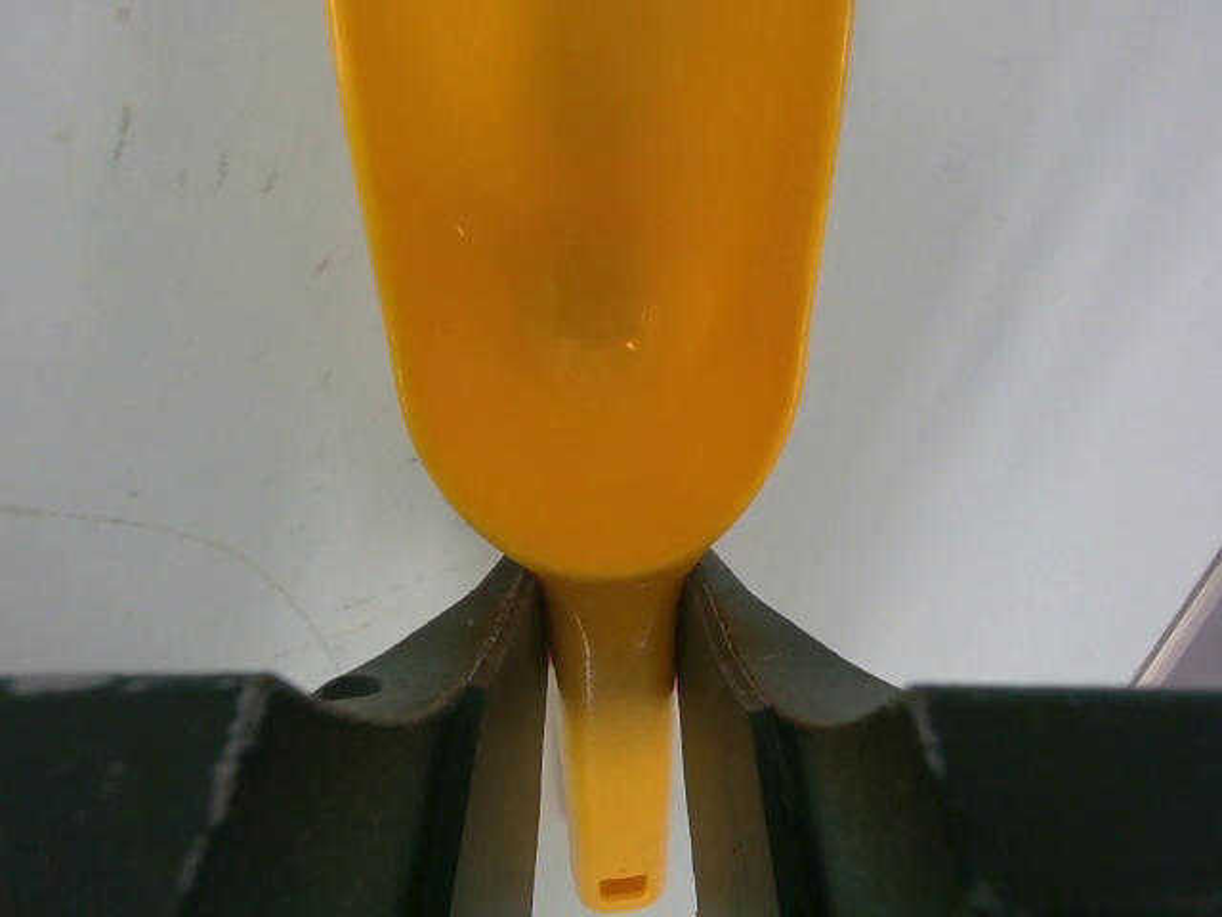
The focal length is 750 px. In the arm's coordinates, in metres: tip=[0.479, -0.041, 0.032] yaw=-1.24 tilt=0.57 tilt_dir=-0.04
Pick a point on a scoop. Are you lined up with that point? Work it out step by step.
Scoop: pixel (596, 180)
Spot straight below the gripper: (607, 538)
Offset right in the picture ≈ -0.010 m
Offset up in the picture ≈ 0.068 m
Picture right, in the arm's axes = (cos(yaw), sin(yaw)) = (cos(-1.24), sin(-1.24)) = (0.325, -0.946)
Picture up, in the arm's axes = (-sin(yaw), cos(yaw)) = (0.946, 0.325)
Move = offset right × picture right + offset up × picture up = -0.010 × (0.325, -0.946) + 0.068 × (0.946, 0.325) = (0.061, 0.032) m
New position = tip + move = (0.479, -0.041) + (0.061, 0.032) = (0.540, -0.009) m
Length of the move = √(0.061² + 0.032²) = 0.069 m
Lined up (within 0.02 m)? 0.069 ≥ 0.02, so no
